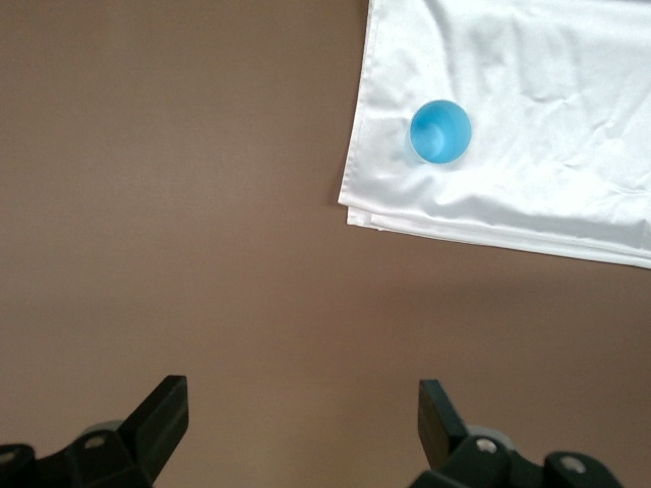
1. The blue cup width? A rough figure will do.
Approximately 3 inches.
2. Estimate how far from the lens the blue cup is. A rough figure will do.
Approximately 19 inches.
